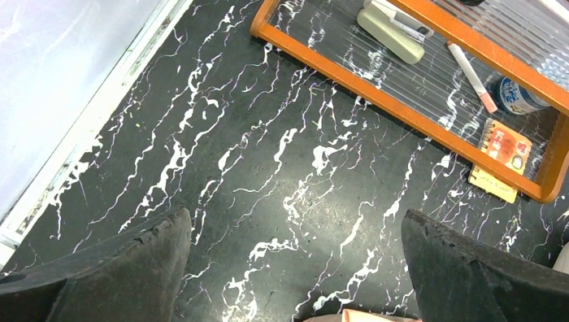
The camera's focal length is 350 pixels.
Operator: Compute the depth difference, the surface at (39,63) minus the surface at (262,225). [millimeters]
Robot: around -98 millimeters
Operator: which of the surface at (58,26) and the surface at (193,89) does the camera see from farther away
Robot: the surface at (193,89)
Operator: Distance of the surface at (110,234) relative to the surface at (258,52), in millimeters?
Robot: around 302 millimeters
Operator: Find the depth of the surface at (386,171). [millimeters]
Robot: around 492 millimeters
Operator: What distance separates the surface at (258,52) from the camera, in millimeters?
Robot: around 488 millimeters
